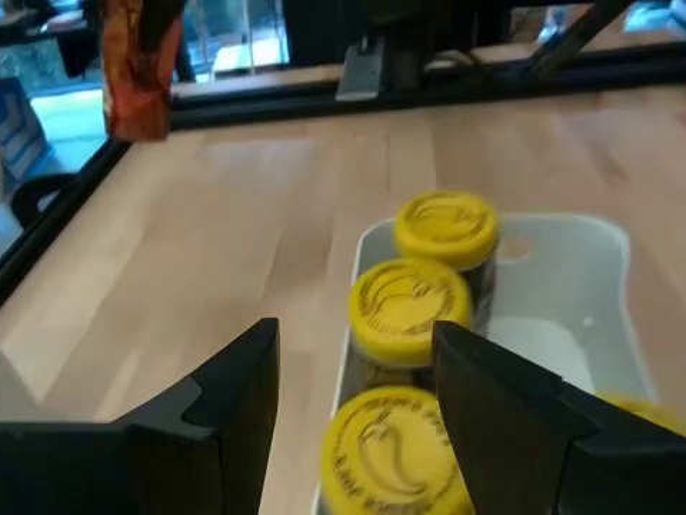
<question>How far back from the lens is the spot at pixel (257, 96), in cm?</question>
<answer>About 62.6 cm.</answer>
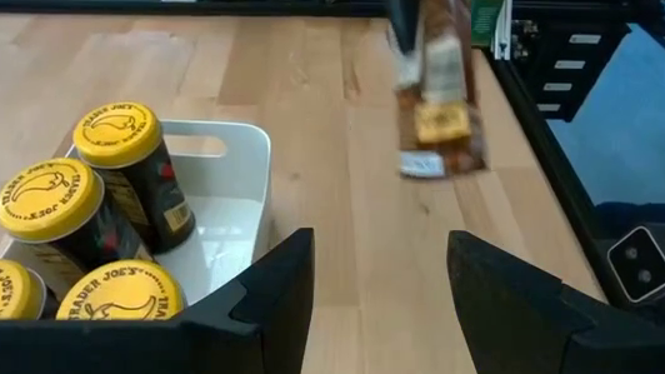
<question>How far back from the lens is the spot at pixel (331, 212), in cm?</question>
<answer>About 35.0 cm.</answer>
